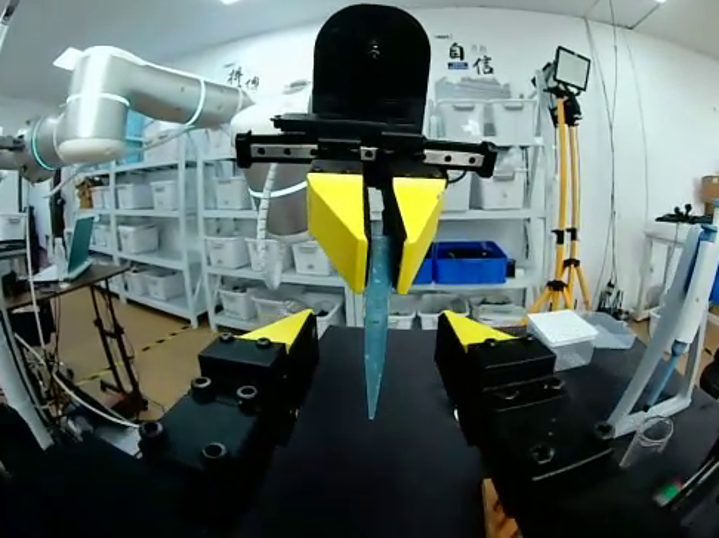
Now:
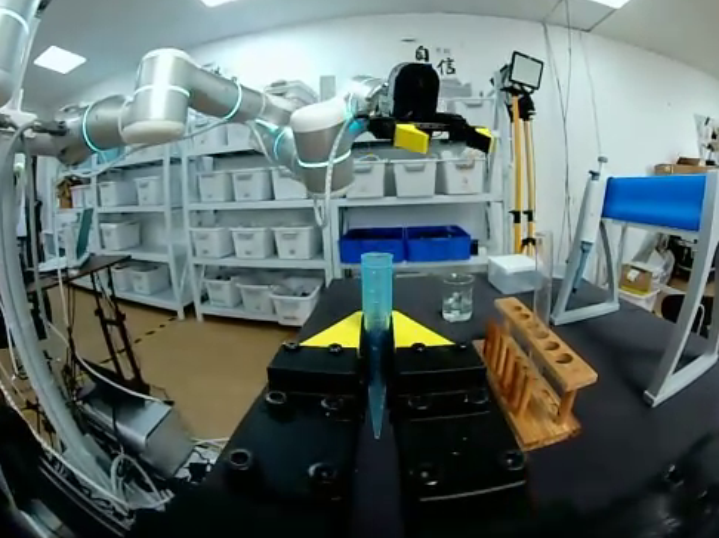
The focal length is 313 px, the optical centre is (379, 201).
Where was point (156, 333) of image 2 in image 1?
[166, 341]
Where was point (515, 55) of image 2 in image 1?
[560, 51]
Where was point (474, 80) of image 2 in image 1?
[513, 80]
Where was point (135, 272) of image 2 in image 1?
[151, 277]
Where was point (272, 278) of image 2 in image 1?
[290, 293]
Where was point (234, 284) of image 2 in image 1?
[249, 297]
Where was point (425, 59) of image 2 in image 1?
[460, 58]
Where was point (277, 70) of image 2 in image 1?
[300, 69]
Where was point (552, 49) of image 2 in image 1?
[596, 47]
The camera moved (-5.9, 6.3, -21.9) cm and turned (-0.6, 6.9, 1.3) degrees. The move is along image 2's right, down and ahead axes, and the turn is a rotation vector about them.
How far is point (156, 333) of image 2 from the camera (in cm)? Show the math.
Same point in image 1: (166, 341)
Lens distortion: too large to triangulate
Estimated depth ≈ 177.2 cm
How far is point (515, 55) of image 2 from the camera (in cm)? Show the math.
Same point in image 1: (560, 51)
Lens distortion: too large to triangulate
Estimated depth ≈ 159.6 cm
